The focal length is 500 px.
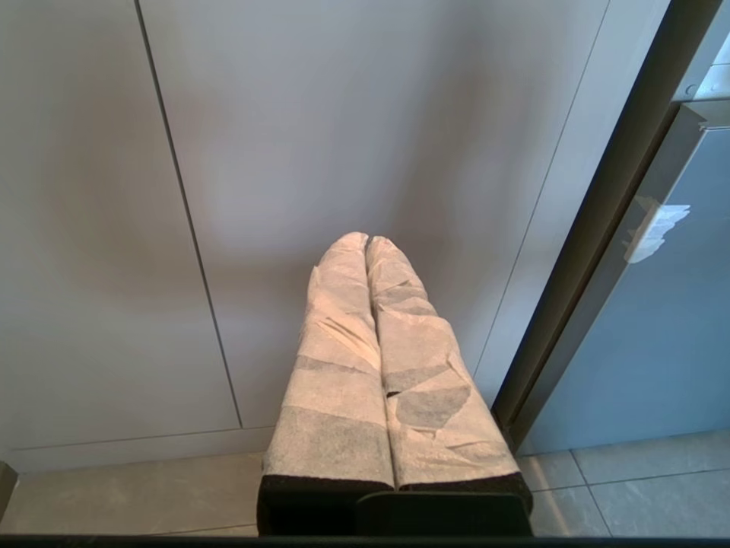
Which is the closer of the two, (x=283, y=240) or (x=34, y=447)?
(x=283, y=240)

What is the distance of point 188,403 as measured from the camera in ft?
2.944

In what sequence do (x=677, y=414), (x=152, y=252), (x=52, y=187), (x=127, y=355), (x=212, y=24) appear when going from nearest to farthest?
(x=212, y=24) < (x=52, y=187) < (x=152, y=252) < (x=127, y=355) < (x=677, y=414)

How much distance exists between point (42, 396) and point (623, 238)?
93.6 centimetres

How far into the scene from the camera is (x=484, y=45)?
1.761 feet

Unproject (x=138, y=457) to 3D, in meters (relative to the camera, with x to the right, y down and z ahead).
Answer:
(-0.480, 0.386, 1.004)

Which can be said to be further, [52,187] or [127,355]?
[127,355]

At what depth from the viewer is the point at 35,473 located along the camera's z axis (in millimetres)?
973

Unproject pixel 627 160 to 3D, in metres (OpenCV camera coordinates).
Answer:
(0.336, -0.147, 0.680)

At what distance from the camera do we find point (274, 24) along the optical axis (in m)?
0.476

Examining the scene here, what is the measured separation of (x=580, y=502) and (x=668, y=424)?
0.821 feet

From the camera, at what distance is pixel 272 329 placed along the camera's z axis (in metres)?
0.793

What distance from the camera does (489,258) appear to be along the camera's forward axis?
2.529 feet

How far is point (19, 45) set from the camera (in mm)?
437

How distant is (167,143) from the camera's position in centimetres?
53.6

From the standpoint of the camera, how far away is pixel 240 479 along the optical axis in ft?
3.387

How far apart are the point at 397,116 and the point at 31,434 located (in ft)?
2.849

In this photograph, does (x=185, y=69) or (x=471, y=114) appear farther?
(x=471, y=114)

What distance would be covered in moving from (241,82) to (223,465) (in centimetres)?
83.3

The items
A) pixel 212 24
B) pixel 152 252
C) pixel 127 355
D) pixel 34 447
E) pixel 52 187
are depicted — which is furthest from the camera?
pixel 34 447

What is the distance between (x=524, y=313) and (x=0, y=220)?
31.03 inches

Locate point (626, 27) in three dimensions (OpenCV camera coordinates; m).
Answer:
(0.274, -0.262, 0.558)

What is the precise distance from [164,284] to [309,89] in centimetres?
34.1
